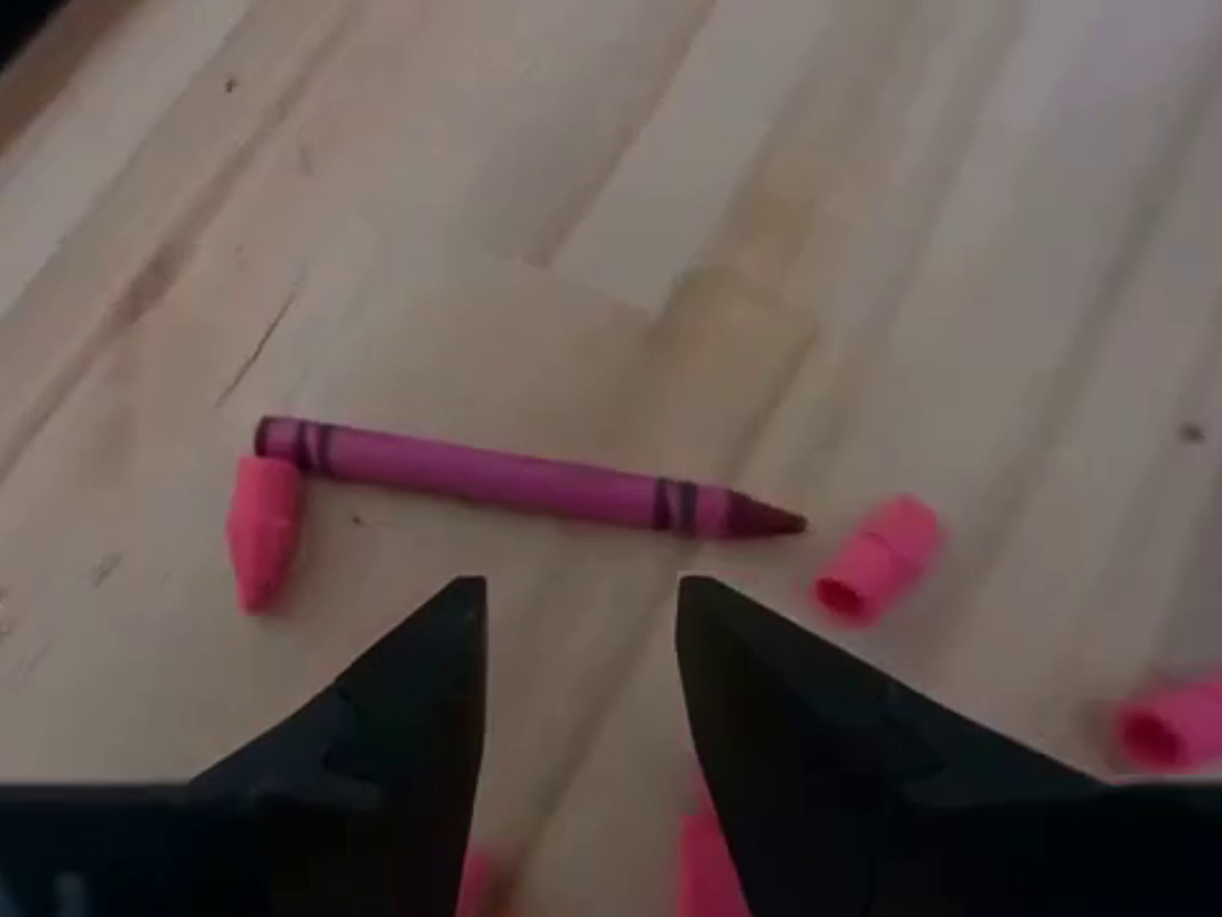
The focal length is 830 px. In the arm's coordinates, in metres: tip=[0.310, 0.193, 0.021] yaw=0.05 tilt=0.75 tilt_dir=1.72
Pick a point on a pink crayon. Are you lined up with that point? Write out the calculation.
Pink crayon: pixel (520, 480)
Going straight down, the gripper lands at: (597, 643)
Gap right in the image: about -0.012 m
Gap up in the image: about 0.026 m
Image right, in the arm's axes = (cos(yaw), sin(yaw)) = (cos(0.05), sin(0.05)) = (0.999, 0.050)
Image up, in the arm's axes = (-sin(yaw), cos(yaw)) = (-0.050, 0.999)
Move = gap right * image right + gap up * image up = -0.012 * (0.999, 0.050) + 0.026 * (-0.050, 0.999) = (-0.013, 0.025) m
Goal = tip + move = (0.310, 0.193) + (-0.013, 0.025) = (0.297, 0.218) m
Distance to move = sqrt((-0.013)^2 + 0.025^2) = 0.028 m
Lined up (within 0.02 m)? 0.028 >= 0.02, so no
